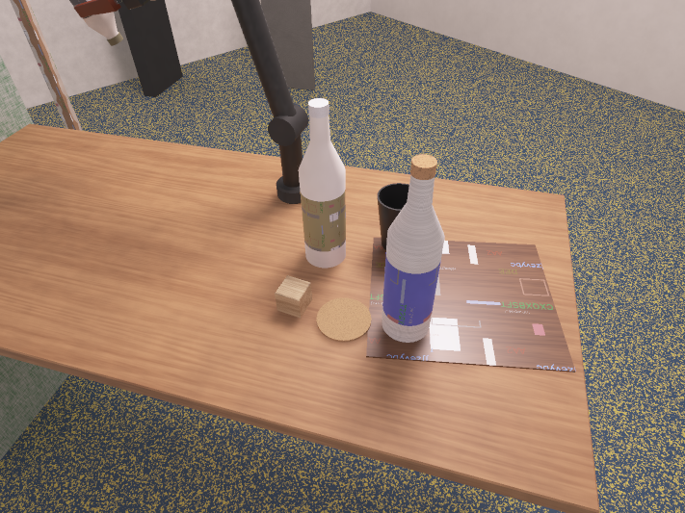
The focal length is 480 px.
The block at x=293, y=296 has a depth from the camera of seven hundred fifty-eight millimetres.
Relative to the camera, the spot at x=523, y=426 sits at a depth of six hundred forty-four millimetres.
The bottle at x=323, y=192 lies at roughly seven hundred fifty-four millimetres from the camera.
